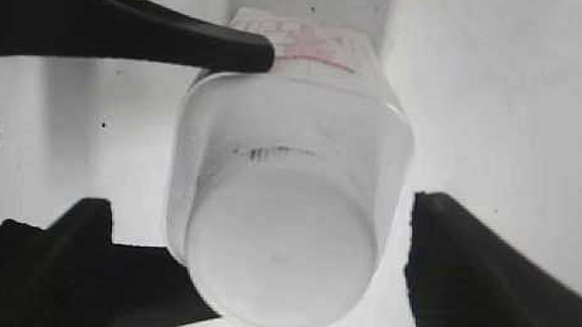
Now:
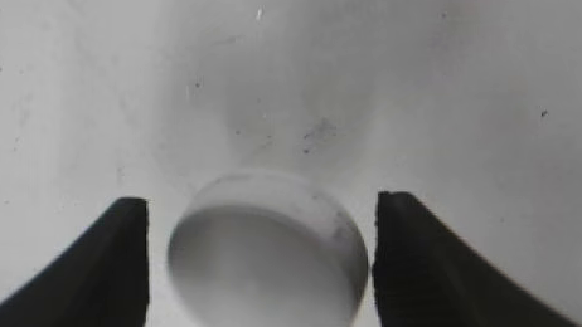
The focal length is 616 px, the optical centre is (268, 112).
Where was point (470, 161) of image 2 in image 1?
out of view
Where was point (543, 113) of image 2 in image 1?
out of view
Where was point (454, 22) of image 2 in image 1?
out of view
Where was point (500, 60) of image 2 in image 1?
out of view
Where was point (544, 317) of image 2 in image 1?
on the gripper
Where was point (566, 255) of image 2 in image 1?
out of view
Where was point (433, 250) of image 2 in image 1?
on the gripper
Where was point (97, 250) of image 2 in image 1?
on the gripper
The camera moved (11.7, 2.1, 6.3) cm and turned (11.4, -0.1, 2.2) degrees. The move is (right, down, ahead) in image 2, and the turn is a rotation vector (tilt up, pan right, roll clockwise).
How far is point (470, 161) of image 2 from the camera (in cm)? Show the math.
Match in image 1: out of view, so can't triangulate
Depth by eye ≈ 16.5 cm
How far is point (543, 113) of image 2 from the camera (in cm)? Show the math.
Match in image 1: out of view, so can't triangulate
Depth by eye ≈ 16.2 cm
